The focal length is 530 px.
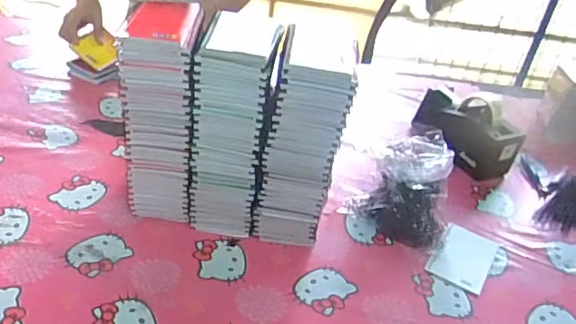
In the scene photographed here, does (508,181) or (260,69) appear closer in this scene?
(260,69)

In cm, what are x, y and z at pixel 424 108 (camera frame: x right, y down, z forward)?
(27.1, -10.6, 112.0)

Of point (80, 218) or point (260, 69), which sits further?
point (80, 218)

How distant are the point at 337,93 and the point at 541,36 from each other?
1.65 m

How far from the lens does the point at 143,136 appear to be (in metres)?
0.71

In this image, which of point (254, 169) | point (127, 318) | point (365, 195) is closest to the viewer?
point (127, 318)

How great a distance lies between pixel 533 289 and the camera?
82.0 centimetres

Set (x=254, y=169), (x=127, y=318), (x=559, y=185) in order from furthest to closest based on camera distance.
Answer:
(x=559, y=185) → (x=254, y=169) → (x=127, y=318)

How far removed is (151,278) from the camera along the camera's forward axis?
0.70 metres

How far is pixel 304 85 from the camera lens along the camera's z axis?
2.128 ft

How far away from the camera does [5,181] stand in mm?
814

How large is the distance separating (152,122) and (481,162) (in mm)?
610

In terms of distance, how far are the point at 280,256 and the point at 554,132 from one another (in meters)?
0.76

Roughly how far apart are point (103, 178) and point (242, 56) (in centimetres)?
36.3

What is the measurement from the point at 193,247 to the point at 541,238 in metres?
0.56

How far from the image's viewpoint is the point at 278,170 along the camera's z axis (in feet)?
2.35

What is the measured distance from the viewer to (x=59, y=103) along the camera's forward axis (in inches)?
40.34

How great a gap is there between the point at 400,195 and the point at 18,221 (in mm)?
570

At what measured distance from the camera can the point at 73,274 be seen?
68.5 centimetres

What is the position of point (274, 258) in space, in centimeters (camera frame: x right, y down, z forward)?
(-2.1, 14.2, 77.8)

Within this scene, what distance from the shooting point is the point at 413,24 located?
1.97m

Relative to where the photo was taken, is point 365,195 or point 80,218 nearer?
point 80,218

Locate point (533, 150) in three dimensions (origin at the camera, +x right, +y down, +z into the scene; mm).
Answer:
(539, -23, 1245)
